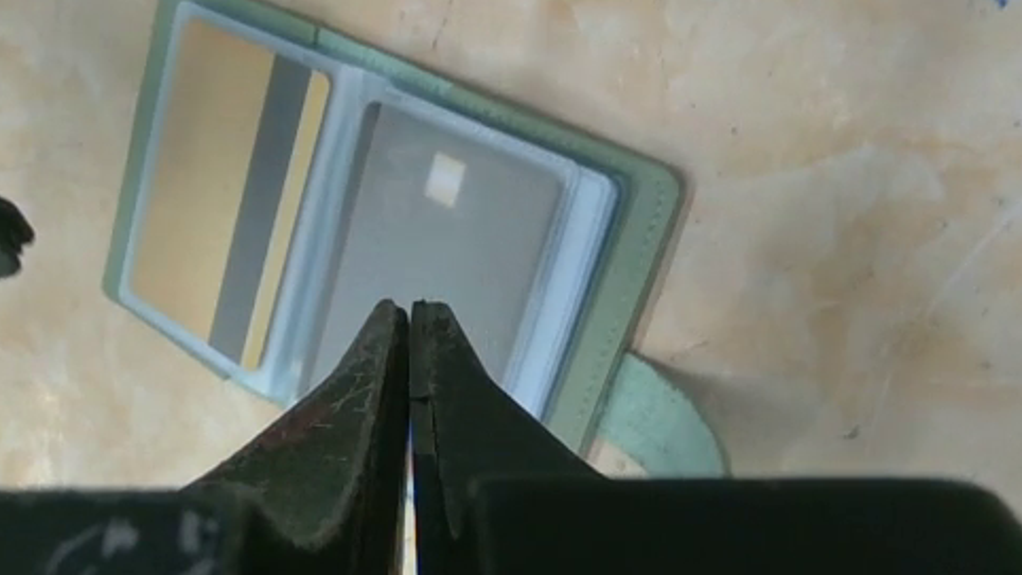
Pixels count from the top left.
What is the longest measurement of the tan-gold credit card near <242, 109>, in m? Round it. It measures roughly 0.09 m.
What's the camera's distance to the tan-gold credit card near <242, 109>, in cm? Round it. Around 25 cm.
